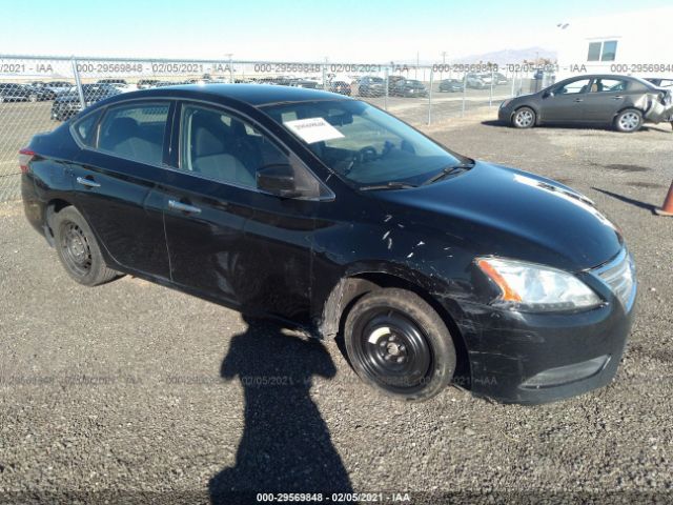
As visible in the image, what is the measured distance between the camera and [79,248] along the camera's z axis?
4.25m

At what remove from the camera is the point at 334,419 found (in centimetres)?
269

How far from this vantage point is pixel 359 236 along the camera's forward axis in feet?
8.76

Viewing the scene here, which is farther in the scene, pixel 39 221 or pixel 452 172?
pixel 39 221

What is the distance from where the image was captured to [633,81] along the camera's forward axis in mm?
13484

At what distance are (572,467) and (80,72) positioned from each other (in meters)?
9.45

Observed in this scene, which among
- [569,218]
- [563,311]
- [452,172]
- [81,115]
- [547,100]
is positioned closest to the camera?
[563,311]

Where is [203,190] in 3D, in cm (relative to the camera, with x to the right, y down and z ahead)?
(-85, -39, 317)

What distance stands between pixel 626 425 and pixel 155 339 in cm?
297

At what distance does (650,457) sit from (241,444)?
1.99 m

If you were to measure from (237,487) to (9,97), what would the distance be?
873 centimetres

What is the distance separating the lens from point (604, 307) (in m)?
2.43

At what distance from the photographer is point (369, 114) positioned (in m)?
3.89

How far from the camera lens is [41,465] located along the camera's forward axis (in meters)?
2.38

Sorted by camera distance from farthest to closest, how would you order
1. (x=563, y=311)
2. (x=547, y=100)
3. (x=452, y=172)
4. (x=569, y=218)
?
1. (x=547, y=100)
2. (x=452, y=172)
3. (x=569, y=218)
4. (x=563, y=311)

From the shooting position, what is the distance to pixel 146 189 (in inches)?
135

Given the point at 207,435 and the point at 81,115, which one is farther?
the point at 81,115

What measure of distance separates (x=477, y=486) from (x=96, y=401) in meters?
2.13

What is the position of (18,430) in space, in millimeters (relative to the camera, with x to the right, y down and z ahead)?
(-1684, 944, 2619)

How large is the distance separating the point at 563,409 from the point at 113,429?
2.44 metres

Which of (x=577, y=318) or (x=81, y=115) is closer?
(x=577, y=318)

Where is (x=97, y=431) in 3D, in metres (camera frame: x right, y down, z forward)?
(-1.26, 0.95, 2.61)

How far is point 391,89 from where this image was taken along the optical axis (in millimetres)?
19234
